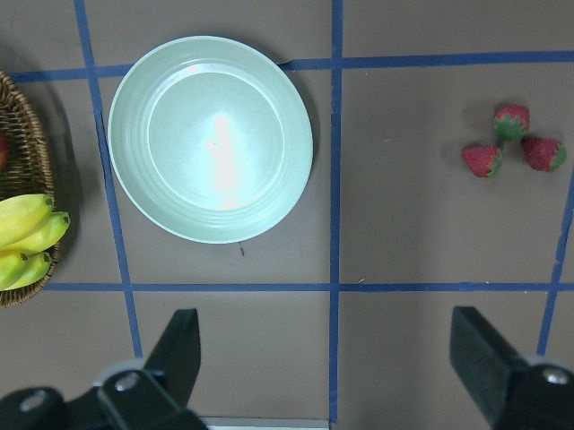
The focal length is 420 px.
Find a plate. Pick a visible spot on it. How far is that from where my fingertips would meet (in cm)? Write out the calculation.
Where the fingertips would meet: at (324, 315), depth ≈ 15.9 cm
Plate: at (210, 139), depth ≈ 41.6 cm
Ahead = object depth − fingertip depth = 41.6 − 15.9 = 25.7 cm
Right of the fingertips ≈ -9.5 cm
Down from the fingertips ≈ -11.2 cm
Total distance = √(ahead² + right² + down²) = √(25.7² + (-9.5)² + (-11.2)²) = 29.6 cm
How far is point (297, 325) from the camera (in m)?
0.490
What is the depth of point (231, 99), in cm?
40.2
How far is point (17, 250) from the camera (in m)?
0.391
